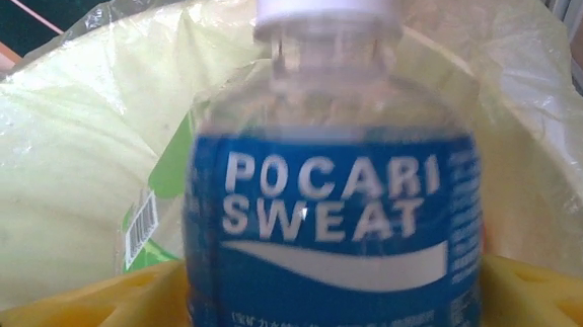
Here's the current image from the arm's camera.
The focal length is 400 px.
### For the blue label at (330, 230), give the up-or-down offset from the gripper's boresight in the wrist image. Roughly is fine.
3 centimetres up

